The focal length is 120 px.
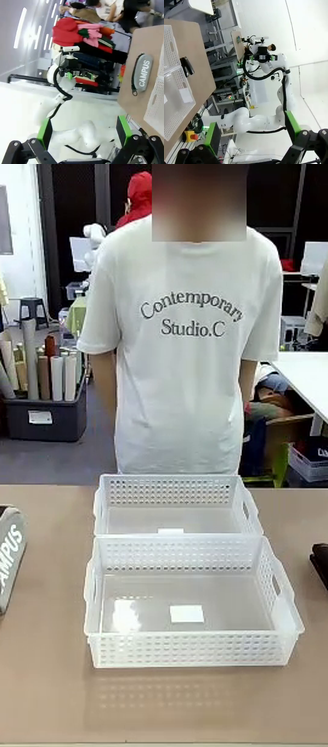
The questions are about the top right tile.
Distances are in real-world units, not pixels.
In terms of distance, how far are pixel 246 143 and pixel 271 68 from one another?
2.62 m

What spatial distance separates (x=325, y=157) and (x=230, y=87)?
279.2 centimetres

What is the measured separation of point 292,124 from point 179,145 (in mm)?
791

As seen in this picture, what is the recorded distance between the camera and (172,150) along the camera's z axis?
1.832 ft

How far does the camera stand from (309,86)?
3932 millimetres

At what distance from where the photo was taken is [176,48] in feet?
1.69

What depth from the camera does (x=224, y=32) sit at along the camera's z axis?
3.83 meters

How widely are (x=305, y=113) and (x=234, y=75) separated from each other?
2.35 m

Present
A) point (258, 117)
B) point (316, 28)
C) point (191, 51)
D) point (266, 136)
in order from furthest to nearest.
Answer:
point (316, 28)
point (266, 136)
point (258, 117)
point (191, 51)

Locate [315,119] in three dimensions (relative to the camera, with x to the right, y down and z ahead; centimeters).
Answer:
(187.1, 99.9, 286.2)

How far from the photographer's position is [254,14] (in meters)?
3.45

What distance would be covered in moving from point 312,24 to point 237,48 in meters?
2.66

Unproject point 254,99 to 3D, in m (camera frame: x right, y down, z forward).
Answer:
(0.165, 0.327, 2.334)

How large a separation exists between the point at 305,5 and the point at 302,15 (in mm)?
397

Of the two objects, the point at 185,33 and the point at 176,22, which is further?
the point at 185,33

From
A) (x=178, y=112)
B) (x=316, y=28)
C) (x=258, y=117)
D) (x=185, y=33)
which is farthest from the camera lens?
(x=316, y=28)

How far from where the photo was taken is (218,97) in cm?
306.6

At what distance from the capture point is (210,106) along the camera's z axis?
105.18 inches

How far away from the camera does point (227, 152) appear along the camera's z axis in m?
1.05

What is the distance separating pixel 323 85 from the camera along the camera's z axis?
3.82m

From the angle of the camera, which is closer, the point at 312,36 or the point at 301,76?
the point at 312,36

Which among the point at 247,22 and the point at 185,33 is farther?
the point at 247,22

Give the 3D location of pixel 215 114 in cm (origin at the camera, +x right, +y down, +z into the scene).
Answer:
(-74.3, 77.9, 288.1)
